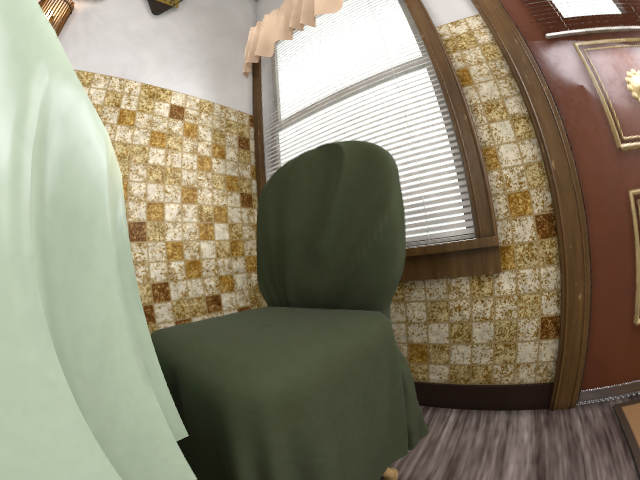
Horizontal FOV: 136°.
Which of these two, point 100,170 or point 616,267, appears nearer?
point 100,170

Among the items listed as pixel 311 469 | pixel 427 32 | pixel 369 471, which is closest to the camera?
pixel 311 469

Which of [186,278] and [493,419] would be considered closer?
[493,419]

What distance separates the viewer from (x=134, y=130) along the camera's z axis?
891mm

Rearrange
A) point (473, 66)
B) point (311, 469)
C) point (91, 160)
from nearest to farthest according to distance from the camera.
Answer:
1. point (91, 160)
2. point (311, 469)
3. point (473, 66)

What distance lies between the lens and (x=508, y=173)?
0.71 m

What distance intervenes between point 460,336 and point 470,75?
94.3 cm

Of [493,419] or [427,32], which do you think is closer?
[493,419]

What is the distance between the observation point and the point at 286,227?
724mm

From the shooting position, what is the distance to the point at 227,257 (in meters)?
1.23

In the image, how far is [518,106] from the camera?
656mm

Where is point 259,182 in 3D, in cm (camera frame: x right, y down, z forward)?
(-32.8, -31.1, 141.0)

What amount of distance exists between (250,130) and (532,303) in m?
1.57

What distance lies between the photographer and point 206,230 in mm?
1152

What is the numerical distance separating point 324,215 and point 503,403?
0.91m

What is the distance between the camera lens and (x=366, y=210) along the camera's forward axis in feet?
1.95

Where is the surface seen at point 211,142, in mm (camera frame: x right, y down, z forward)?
(-543, -488, 1212)

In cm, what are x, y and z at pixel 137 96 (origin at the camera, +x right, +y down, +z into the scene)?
(-81.9, -64.4, 89.1)

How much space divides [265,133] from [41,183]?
4.932 feet

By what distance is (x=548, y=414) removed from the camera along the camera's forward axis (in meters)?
0.54

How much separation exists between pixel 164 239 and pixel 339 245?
77.5 cm

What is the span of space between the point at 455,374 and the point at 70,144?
1.10 meters

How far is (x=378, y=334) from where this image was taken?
0.46 meters
